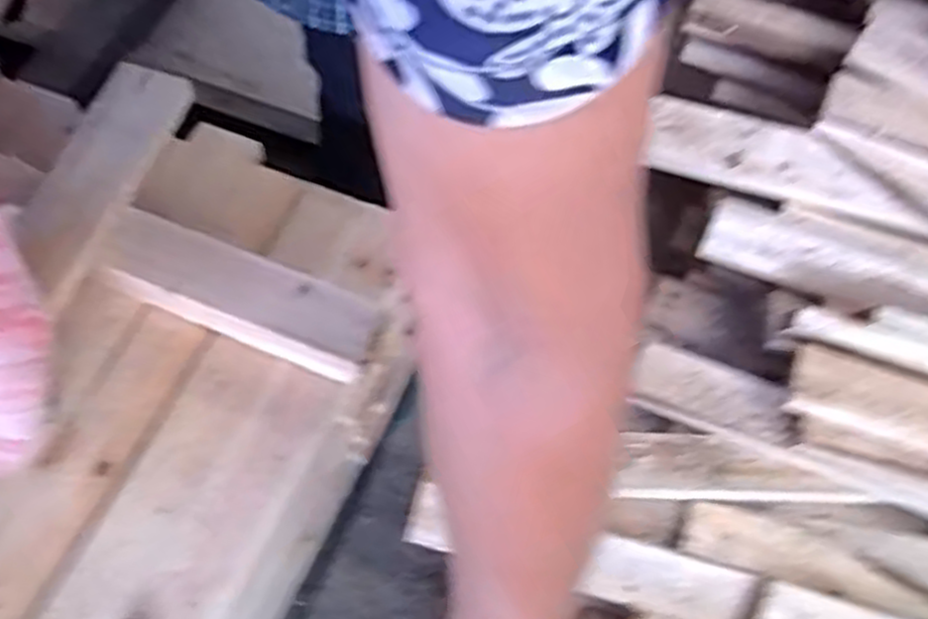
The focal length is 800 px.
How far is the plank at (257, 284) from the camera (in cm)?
45.2
